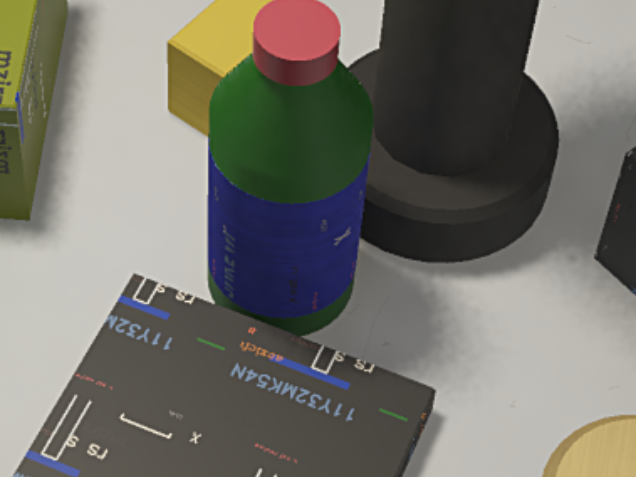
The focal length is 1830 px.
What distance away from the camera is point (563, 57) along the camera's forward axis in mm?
825

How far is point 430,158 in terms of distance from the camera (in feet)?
2.390

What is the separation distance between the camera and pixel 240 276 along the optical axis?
702 mm

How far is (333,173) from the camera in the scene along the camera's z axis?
2.130ft

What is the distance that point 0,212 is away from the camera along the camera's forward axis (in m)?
0.751

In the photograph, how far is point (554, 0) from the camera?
2.775 feet

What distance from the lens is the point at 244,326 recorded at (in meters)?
0.712
